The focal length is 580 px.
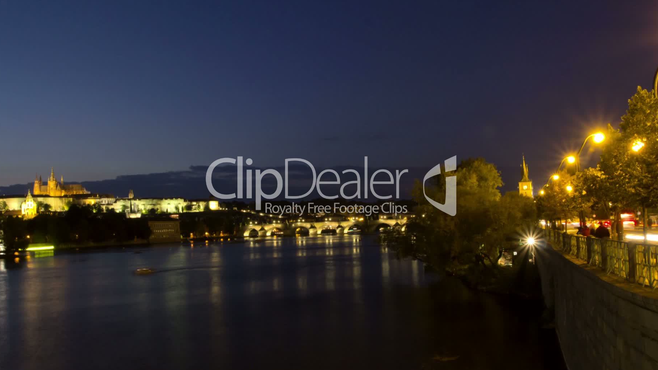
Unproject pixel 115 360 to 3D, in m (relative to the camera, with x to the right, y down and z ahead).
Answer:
(-6.25, 5.12, 17.02)

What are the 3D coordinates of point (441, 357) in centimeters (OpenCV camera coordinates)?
(308, 471, 1590)

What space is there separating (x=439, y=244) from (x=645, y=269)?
21097 millimetres

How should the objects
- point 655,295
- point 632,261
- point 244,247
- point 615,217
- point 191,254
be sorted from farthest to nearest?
point 244,247, point 191,254, point 615,217, point 632,261, point 655,295

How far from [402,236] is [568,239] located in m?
16.7

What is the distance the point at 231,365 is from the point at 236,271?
88.2ft

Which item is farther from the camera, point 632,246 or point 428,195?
point 428,195

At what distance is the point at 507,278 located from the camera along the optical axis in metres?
24.5

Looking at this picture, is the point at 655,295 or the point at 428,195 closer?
the point at 655,295

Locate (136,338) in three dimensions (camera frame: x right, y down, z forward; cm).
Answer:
(-653, 522, 1972)

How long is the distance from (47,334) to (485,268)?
60.5ft

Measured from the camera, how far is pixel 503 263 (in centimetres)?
2863

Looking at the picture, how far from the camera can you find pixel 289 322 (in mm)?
21556

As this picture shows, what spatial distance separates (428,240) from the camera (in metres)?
27.2

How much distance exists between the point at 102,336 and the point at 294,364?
836cm

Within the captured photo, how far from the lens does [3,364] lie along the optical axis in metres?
17.1

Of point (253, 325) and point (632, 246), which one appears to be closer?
point (632, 246)

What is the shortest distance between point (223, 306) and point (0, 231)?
2212 inches

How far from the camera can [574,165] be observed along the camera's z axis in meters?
28.8

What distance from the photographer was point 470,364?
14982mm

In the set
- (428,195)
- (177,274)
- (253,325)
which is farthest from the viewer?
(177,274)

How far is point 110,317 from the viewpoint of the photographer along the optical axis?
79.7ft

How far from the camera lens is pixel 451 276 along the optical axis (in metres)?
30.9
